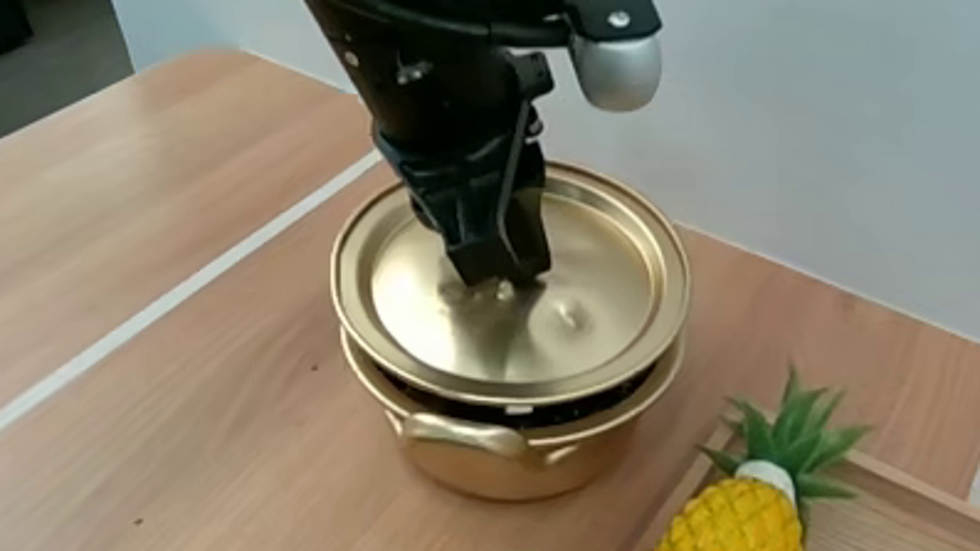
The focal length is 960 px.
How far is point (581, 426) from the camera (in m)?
0.414
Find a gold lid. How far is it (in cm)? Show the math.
Location: (564, 337)
Edges: (339, 311), (687, 267)
Span in the image = sqrt((687 - 339)^2 + (311 - 267)^2) = 351 px
Actual span ≈ 16.5 cm
Distance from the camera = focal length * actual span / span in the image = 960 * 16.5 / 351 = 45.1 cm
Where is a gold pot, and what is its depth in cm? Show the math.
Location: (509, 391)
Edges: (350, 357), (685, 314)
Span in the image = sqrt((685 - 350)^2 + (357 - 314)^2) = 338 px
Actual span ≈ 15.3 cm
Distance from the camera = focal length * actual span / span in the image = 960 * 15.3 / 338 = 43.5 cm
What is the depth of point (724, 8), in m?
0.544
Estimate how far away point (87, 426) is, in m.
0.484
